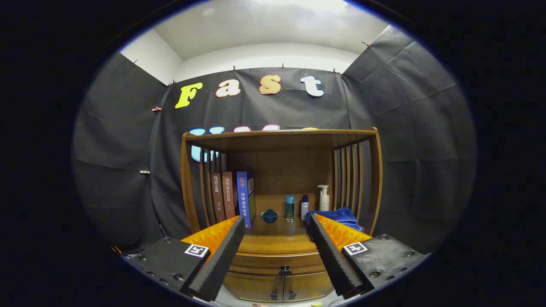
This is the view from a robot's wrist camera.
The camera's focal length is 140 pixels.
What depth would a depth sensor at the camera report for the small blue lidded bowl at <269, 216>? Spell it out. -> fifty-two centimetres
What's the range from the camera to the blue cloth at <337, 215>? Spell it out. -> forty-three centimetres
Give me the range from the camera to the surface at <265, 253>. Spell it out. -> thirty-one centimetres
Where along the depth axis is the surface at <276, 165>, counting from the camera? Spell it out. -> sixty-seven centimetres
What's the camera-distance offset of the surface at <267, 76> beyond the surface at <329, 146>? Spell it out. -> fifty-six centimetres
